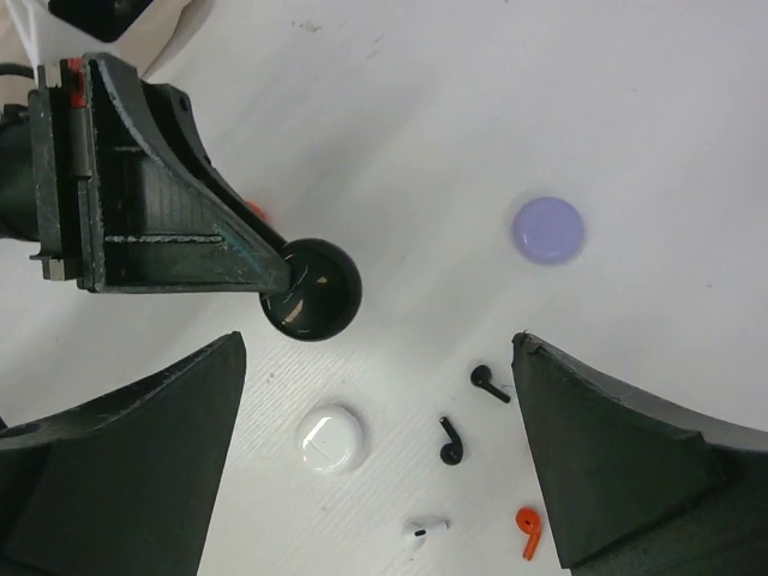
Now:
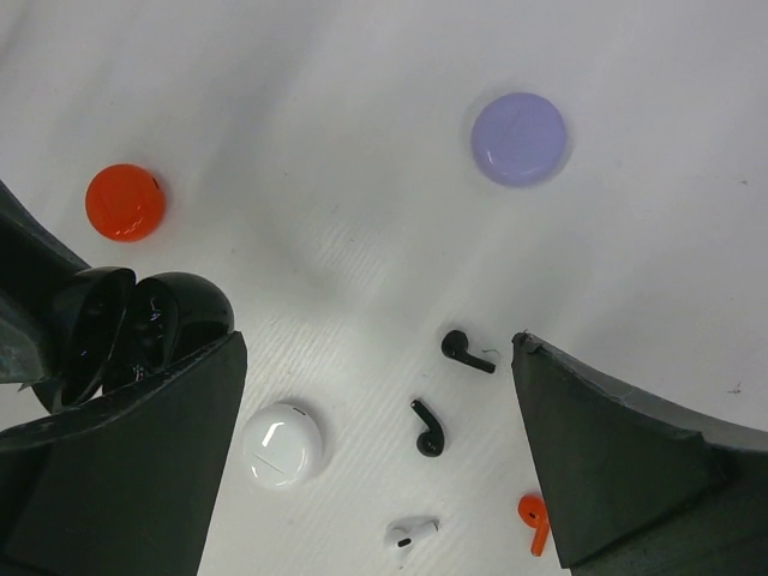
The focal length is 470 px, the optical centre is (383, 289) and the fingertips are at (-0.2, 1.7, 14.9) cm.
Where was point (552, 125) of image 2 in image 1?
[574, 224]
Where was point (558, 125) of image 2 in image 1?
[579, 225]
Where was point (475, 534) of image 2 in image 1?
[478, 536]
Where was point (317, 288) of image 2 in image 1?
[376, 317]
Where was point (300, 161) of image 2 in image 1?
[373, 216]
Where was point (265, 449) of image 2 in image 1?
[317, 438]
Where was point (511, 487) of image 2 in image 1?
[513, 499]
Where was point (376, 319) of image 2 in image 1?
[419, 348]
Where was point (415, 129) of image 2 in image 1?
[469, 209]
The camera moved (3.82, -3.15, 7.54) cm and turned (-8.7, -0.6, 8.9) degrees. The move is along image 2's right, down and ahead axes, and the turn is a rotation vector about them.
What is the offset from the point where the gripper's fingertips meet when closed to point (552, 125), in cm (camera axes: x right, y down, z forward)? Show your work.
In image 1: (574, 224)
Lens distortion: small
Without the rotation = (574, 224) rotated by (8.7, 0.6, -8.9) degrees = (569, 118)
Parallax in x = 569 - 552 = 17 px
Pixels from centre = 569 - 383 = 186 px
Depth = (focal length * move right - pixels from centre * move ahead) / parallax = (470 * 3.82 - 186 * 7.54) / 17 = (1795.4 - 1402.44) / 17 = 392.96 / 17 = 23.1 cm
Right of the camera = (x - centre x) * depth / focal length = (552 - 383) * 23.1 / 470 = 8.3 cm
Down from the camera = (y - centre y) * depth / focal length = (125 - 289) * 23.1 / 470 = -8.1 cm
Offset = (right, down, depth) - fingertips = (8.3, -8.1, 23.1) - (-0.2, 1.7, 14.9) = (8.5, -9.8, 8.2) cm
Between the fingers? no
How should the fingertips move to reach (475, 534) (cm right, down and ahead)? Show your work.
In image 1: (478, 536)
Lens distortion: small
Without the rotation = (478, 536) rotated by (8.7, 0.6, -8.9) degrees = (507, 435)
Parallax in y = 435 - 534 = -99 px
Pixels from centre = 435 - 289 = 146 px
Depth = (focal length * move down - pixels from centre * move ahead) / parallax = (470 * (-3.15) - 146 * 7.54) / (-99) = (-1480.5 - 1100.84) / (-99) = -2581.34 / (-99) = 26.1 cm
Right of the camera = (x - centre x) * depth / focal length = (475 - 383) * 26.1 / 470 = 5.1 cm
Down from the camera = (y - centre y) * depth / focal length = (534 - 289) * 26.1 / 470 = 13.6 cm
Offset = (right, down, depth) - fingertips = (5.1, 13.6, 26.1) - (-0.2, 1.7, 14.9) = (5.3, 11.9, 11.2) cm
Between the fingers? no
